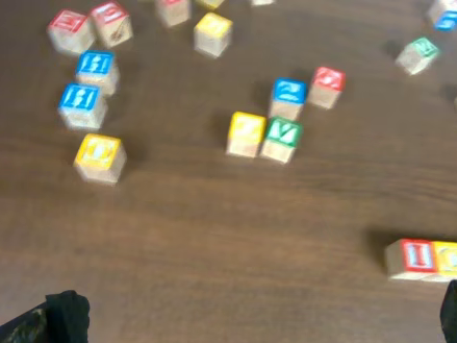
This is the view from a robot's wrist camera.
**Question:** Edge to edge, how wide is the small cube at [329, 79] in inches?
**Answer:** 1.2 inches

**Question:** If I'm looking through this camera, how far away is the block at [70, 30] in inches?
**Answer:** 13.7 inches

**Question:** How distant is the small cube at [329, 79] from the block at [70, 30] in inches?
**Answer:** 11.0 inches

**Question:** camera to the small cube at [329, 79] distance pls
Give it in inches.
**Answer:** 14.6 inches

